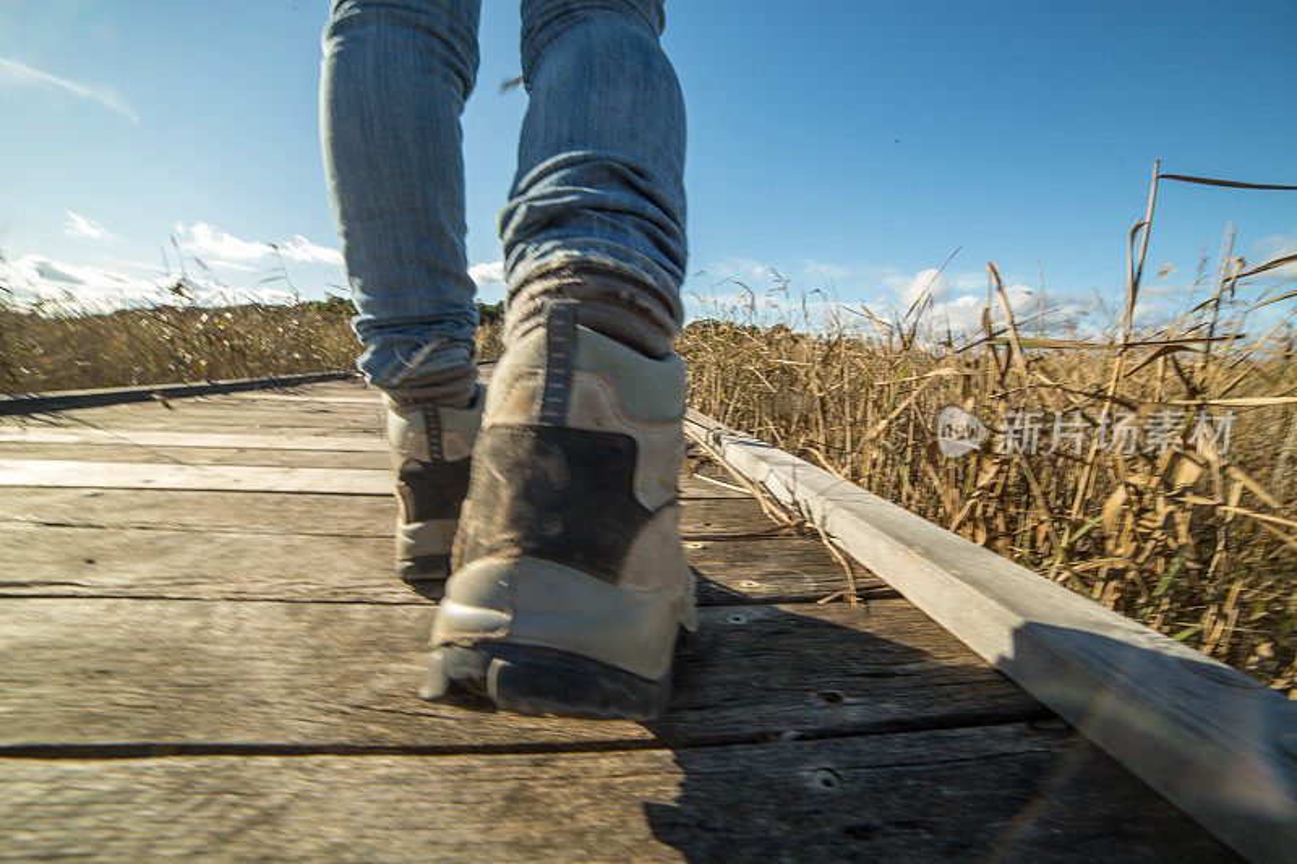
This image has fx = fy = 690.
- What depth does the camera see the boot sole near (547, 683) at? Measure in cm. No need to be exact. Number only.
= 26
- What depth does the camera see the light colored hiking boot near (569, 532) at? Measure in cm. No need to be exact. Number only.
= 29
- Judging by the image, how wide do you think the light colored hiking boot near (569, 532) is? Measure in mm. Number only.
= 94
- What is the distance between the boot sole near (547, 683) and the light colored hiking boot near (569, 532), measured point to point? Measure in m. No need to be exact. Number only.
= 0.06
